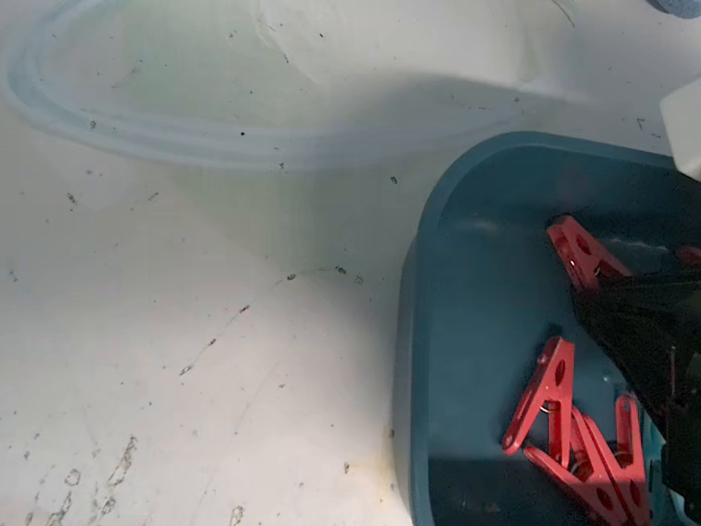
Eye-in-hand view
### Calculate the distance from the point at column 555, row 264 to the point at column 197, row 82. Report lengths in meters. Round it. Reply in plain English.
The distance from the point at column 555, row 264 to the point at column 197, row 82 is 0.18 meters.

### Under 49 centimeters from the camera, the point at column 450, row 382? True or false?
true

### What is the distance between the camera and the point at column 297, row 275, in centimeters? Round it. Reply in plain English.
From where the picture was taken, the point at column 297, row 275 is about 24 centimeters away.

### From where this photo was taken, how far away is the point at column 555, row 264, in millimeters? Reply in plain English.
The range from the camera to the point at column 555, row 264 is 260 millimeters.

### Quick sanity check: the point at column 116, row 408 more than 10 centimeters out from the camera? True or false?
true

